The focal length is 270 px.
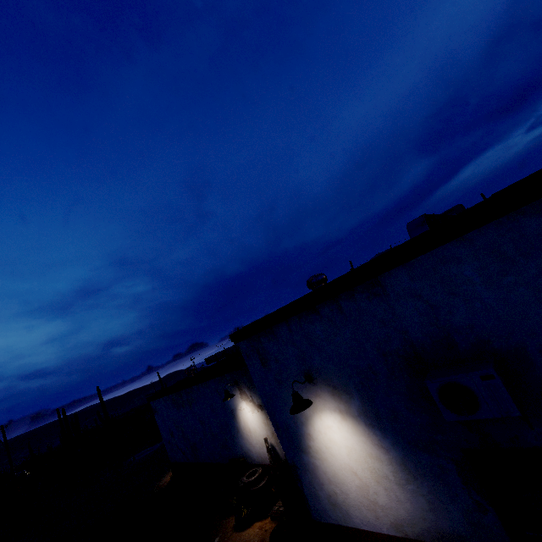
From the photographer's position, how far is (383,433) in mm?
4445

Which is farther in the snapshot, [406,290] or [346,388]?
[346,388]

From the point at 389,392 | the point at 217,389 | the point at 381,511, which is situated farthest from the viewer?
the point at 217,389

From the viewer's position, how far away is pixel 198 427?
1155cm

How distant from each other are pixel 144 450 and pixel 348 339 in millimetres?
31063

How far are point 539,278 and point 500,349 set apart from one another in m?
0.94

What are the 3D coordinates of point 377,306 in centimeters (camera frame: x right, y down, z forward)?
(165, 56, 420)

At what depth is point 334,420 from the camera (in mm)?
5035

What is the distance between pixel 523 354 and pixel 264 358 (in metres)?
4.29

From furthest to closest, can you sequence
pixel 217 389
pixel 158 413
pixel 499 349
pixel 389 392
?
pixel 158 413
pixel 217 389
pixel 389 392
pixel 499 349

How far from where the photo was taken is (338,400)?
4910 millimetres

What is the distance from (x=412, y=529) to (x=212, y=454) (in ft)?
29.2

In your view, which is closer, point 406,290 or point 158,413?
point 406,290

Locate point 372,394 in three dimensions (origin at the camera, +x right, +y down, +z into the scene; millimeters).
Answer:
(1667, 2030, 4465)

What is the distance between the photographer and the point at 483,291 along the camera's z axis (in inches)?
131

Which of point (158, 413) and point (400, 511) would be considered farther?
point (158, 413)

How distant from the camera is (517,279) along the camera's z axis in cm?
310

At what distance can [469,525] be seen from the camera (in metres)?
3.81

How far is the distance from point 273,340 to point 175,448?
11.5m

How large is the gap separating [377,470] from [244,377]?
17.1 ft

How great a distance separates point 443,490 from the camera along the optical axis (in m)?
3.97

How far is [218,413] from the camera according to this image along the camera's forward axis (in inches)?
409

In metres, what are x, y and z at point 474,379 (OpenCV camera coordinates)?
(2.37, 1.27, 3.16)
